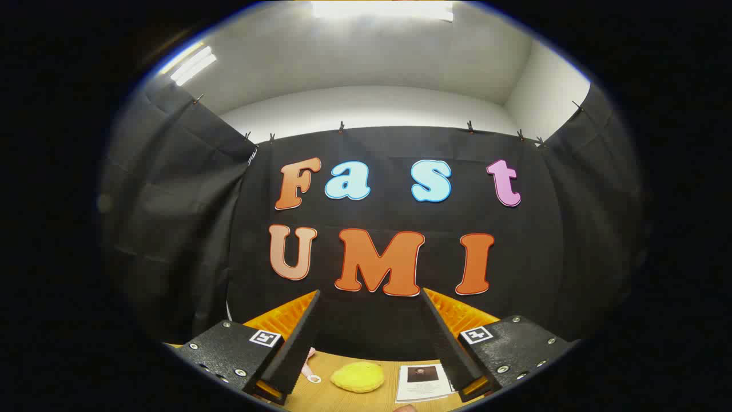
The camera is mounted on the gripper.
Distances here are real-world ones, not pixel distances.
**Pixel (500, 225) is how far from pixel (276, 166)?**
They're about 1.323 m apart.

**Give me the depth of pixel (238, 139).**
The depth is 1.031 m.

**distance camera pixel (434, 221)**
Roughly 0.747 m.

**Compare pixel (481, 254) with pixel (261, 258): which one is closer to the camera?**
It looks like pixel (481, 254) is nearer.

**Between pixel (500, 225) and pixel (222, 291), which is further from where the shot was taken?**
Pixel (222, 291) lies farther out.

